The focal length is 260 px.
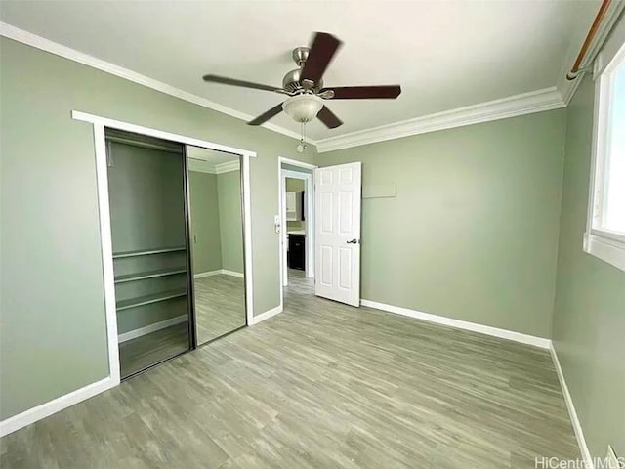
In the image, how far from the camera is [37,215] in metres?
1.75

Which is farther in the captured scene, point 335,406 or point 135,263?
point 135,263

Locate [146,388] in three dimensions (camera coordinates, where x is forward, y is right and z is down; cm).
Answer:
(211, -133, 123)

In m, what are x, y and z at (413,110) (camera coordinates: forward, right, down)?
(2.97, 1.14, -1.40)

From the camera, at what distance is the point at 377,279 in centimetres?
382

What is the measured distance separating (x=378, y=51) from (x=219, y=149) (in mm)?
1834

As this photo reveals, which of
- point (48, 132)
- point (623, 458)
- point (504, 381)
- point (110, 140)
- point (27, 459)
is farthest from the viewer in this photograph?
point (110, 140)

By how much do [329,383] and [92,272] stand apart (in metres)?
2.05

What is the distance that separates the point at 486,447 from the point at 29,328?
297 cm

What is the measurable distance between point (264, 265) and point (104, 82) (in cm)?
234

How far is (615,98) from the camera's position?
143cm

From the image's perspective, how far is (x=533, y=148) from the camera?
8.70 ft

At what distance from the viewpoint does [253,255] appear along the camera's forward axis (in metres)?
3.30

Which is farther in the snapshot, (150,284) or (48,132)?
(150,284)

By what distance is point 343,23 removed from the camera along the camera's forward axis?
1617mm

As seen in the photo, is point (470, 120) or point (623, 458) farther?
point (470, 120)

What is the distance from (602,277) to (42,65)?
361 centimetres

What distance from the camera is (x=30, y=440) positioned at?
1621mm

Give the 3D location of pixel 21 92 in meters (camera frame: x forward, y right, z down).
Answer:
(1.67, -1.84, -0.90)

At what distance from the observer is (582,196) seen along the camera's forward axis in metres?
1.84

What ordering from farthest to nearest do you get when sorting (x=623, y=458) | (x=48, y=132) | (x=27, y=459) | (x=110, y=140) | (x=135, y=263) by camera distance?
(x=135, y=263)
(x=110, y=140)
(x=48, y=132)
(x=27, y=459)
(x=623, y=458)

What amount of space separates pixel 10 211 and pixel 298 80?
6.53 ft

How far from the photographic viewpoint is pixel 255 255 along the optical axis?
3.33m
